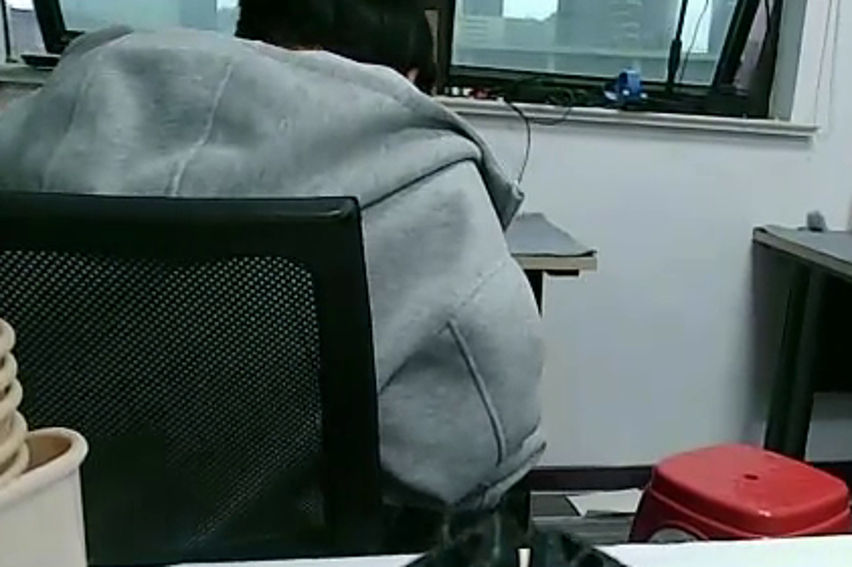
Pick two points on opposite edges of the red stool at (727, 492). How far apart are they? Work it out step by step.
Physical size: about 23.4 cm
Edge pixels: (645, 495), (847, 489)
Apparent size = sqrt((847 - 645)^2 + (495 - 489)^2) = 202 px
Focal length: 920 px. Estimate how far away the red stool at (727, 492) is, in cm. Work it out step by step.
Depth = focal length * physical size / apparent size = 920 * 23.4 / 202 = 106.6 cm
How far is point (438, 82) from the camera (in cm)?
151.5
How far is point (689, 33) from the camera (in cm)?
159.1
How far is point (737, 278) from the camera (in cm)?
157.0
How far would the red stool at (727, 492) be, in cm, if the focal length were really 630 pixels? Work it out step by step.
Depth = focal length * physical size / apparent size = 630 * 23.4 / 202 = 73.0 cm
